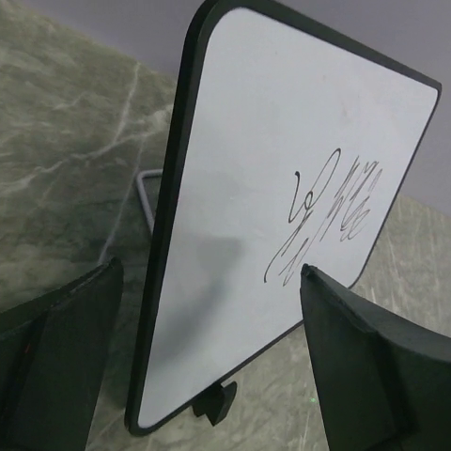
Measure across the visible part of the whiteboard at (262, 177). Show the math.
Physical size: about 22.1 cm
Endpoints: (151, 432), (329, 28)
Apparent size = sqrt((329 - 151)^2 + (432 - 28)^2) = 441 px
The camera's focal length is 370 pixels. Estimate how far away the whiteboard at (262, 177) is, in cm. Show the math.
Distance from the camera = focal length * physical size / apparent size = 370 * 22.1 / 441 = 18.5 cm
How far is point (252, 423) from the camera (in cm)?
28.4
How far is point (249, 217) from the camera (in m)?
0.180
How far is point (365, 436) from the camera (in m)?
0.080
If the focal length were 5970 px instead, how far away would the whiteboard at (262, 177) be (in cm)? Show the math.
Distance from the camera = focal length * physical size / apparent size = 5970 * 22.1 / 441 = 299.2 cm
